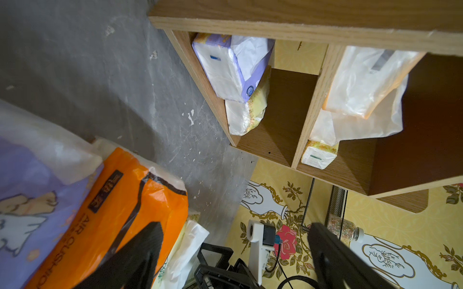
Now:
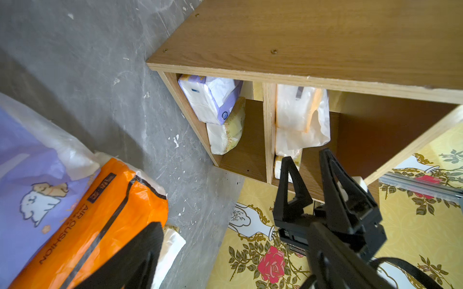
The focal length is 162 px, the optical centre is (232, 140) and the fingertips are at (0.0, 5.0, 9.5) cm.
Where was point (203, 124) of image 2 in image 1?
[221, 101]
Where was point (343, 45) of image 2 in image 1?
out of view
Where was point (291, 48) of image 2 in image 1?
out of view
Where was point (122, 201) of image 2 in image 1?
[134, 208]
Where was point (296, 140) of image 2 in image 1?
[346, 127]
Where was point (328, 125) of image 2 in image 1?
[400, 109]
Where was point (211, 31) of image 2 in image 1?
out of view
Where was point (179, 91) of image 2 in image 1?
[193, 58]
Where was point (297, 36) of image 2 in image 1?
out of view
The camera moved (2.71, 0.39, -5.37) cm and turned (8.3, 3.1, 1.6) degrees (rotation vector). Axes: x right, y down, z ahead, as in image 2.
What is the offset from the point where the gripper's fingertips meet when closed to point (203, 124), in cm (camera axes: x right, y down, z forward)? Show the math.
Same point in image 1: (221, 101)
Lens distortion: small
Without the rotation = (221, 101) rotated by (-8.3, -3.1, -1.6) degrees = (212, 125)
Shift in x = 212 - 203 = 9 px, too small to triangulate
Estimated depth ≈ 34.4 cm
Right of the camera ≈ -6.3 cm
Down from the camera ≈ -3.1 cm
From the fingertips = (right, down, depth) - fingertips = (-6.3, -3.1, 34.4) - (0.0, 5.0, 9.5) = (-6.3, -8.1, 24.9) cm
Would the fingertips close on that exact spot? no
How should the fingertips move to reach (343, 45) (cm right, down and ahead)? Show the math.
Same point in image 1: out of view, so can't triangulate
Estimated depth ≈ 15.3 cm
Right of the camera ≈ 10.5 cm
Down from the camera ≈ -8.4 cm
From the fingertips = (right, down, depth) - fingertips = (10.5, -8.4, 15.3) - (0.0, 5.0, 9.5) = (10.5, -13.4, 5.8) cm
Would the fingertips close on that exact spot? no
